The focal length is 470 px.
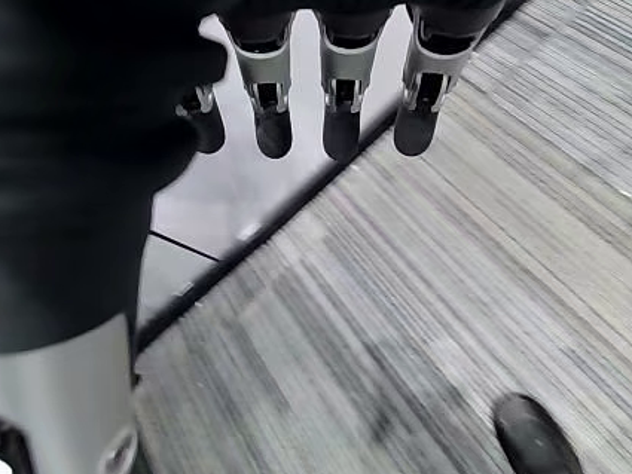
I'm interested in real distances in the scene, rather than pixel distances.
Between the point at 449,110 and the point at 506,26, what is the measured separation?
158mm

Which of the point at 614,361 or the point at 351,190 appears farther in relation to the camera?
the point at 351,190

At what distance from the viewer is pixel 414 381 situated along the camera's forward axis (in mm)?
636

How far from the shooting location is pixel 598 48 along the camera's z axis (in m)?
0.69

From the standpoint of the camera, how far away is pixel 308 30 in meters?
0.53

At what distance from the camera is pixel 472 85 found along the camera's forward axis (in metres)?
0.73

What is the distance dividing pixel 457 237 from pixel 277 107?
1.817ft

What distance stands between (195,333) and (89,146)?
75.1 cm

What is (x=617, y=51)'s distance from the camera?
67.5 cm

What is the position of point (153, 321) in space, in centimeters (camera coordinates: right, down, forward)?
(-26.5, 13.8, 75.8)

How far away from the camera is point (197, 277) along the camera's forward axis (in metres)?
0.74

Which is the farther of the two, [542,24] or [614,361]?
[542,24]

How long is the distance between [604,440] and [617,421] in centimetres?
2.7

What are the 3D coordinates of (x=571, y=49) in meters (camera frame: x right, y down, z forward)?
(0.366, -0.269, 0.696)

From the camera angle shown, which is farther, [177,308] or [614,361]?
[177,308]

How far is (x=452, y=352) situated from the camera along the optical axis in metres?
0.63

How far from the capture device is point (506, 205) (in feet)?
2.17

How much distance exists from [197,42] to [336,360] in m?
0.65

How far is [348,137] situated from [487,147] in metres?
0.56

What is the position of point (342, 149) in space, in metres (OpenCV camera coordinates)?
(0.011, -0.038, 0.203)

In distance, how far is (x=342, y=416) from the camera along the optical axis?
0.65 metres
